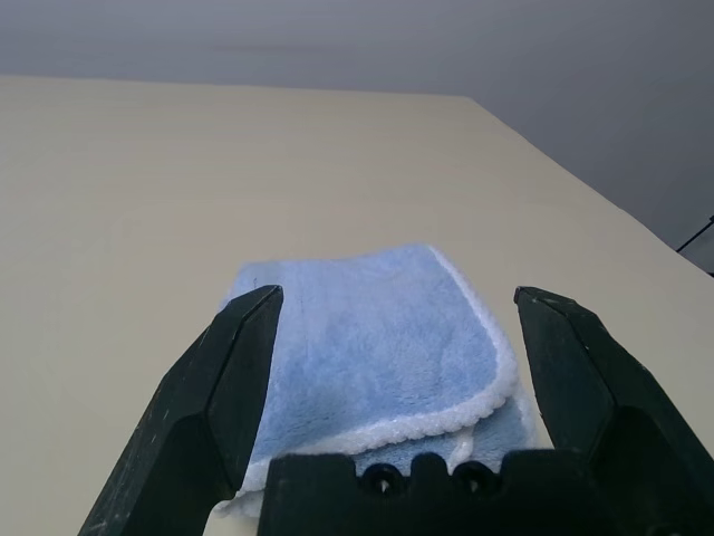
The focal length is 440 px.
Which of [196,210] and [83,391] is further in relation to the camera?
[196,210]

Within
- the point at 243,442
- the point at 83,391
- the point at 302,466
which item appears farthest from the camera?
the point at 83,391

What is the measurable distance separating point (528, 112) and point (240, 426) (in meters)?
0.999

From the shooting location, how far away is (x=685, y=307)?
0.316m

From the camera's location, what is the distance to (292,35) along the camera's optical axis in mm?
756

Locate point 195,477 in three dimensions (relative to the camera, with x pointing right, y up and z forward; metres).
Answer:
(-0.028, -0.037, 0.078)

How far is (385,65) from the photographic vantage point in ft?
2.666

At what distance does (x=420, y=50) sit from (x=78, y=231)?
68.4 cm

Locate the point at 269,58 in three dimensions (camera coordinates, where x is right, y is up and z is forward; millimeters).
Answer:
(-150, 374, 774)

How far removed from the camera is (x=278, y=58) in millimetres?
776

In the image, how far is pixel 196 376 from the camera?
84 millimetres

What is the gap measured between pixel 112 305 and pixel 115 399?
0.268ft

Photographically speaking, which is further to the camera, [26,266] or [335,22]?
[335,22]

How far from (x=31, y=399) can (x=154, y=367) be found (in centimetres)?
5.4

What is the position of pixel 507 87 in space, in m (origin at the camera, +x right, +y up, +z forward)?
(0.310, 0.369, 0.886)

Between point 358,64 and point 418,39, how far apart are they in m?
0.117

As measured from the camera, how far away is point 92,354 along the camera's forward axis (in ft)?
0.759

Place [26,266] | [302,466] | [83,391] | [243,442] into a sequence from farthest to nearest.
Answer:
[26,266] > [83,391] > [243,442] > [302,466]

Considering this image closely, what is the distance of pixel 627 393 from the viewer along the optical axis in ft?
0.257

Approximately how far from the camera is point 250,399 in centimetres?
10.0

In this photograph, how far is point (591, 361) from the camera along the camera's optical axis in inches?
3.41

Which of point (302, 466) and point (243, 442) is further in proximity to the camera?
point (243, 442)

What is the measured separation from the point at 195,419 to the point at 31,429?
167 millimetres
